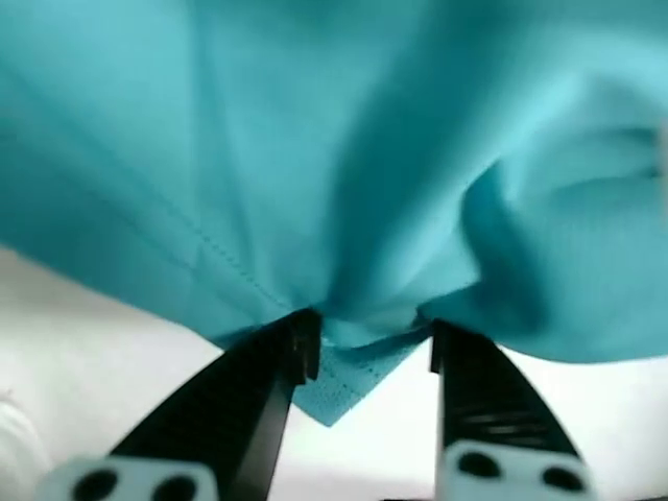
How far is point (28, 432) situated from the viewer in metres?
0.13

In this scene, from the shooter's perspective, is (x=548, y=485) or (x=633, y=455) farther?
(x=633, y=455)

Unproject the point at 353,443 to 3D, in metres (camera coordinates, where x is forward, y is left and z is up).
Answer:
(0.151, -0.010, -0.063)

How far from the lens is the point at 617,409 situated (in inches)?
6.08

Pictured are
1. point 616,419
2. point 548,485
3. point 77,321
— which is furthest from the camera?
point 616,419

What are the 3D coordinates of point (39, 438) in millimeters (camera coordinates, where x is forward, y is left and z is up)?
(128, 76, -52)

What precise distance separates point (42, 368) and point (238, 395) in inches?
2.00

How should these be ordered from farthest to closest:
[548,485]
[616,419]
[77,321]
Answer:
[616,419] → [77,321] → [548,485]

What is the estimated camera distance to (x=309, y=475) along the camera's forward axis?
0.534ft

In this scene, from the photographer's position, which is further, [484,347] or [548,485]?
[484,347]

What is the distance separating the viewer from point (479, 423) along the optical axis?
0.09 meters

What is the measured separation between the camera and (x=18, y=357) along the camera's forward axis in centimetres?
10.7

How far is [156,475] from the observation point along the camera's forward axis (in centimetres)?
7.2

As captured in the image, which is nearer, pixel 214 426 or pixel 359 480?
pixel 214 426

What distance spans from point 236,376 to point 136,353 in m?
0.03

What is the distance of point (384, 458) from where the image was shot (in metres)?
0.16

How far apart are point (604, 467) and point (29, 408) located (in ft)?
0.66

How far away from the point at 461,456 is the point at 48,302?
0.290ft

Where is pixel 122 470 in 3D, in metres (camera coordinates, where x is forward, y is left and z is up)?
(0.073, 0.031, -0.035)

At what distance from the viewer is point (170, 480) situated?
7.2 cm

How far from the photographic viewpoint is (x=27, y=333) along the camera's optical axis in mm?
104

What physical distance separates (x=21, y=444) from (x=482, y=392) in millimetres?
121
